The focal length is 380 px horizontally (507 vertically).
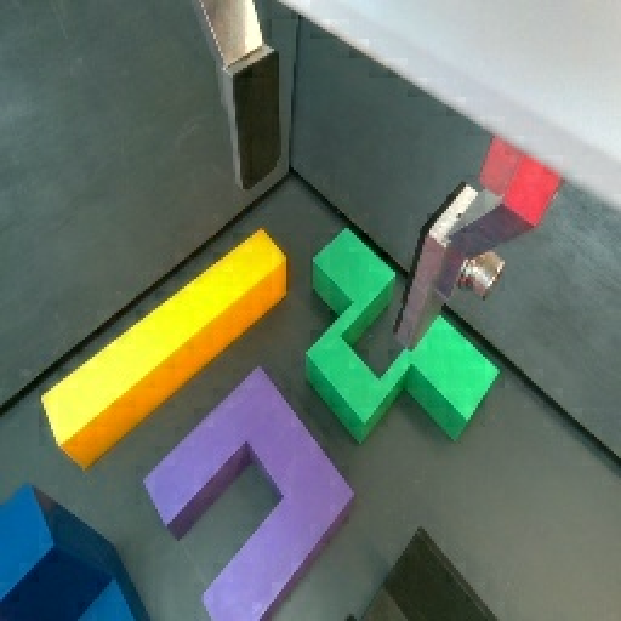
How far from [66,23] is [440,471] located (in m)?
0.402

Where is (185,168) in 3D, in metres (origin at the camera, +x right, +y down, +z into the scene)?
(-0.114, -0.105, 0.367)

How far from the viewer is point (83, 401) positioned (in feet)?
0.884

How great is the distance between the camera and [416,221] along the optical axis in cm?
36.1

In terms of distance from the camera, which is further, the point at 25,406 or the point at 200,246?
the point at 200,246

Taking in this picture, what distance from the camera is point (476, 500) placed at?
274 millimetres

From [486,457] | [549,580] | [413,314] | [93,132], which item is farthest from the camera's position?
[93,132]

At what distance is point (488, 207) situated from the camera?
0.098m

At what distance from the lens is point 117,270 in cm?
34.1

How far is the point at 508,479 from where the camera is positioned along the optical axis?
282 millimetres

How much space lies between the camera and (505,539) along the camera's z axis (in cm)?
26.2

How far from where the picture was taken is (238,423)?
0.270 meters

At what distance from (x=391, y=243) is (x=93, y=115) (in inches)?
11.15

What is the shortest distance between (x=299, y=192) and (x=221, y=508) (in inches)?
10.36

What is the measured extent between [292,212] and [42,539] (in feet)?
1.013

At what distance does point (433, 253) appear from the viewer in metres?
0.114

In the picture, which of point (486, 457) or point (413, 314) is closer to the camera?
point (413, 314)

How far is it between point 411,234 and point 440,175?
4.7 cm

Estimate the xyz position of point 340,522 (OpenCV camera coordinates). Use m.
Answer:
(0.026, 0.108, 0.261)

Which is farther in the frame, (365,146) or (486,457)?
(365,146)

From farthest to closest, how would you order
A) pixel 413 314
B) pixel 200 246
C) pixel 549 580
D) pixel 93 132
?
pixel 200 246 > pixel 93 132 > pixel 549 580 > pixel 413 314

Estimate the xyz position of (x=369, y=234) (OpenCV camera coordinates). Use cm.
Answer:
(6.8, -6.1, 38.9)

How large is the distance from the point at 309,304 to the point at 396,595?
0.623 feet
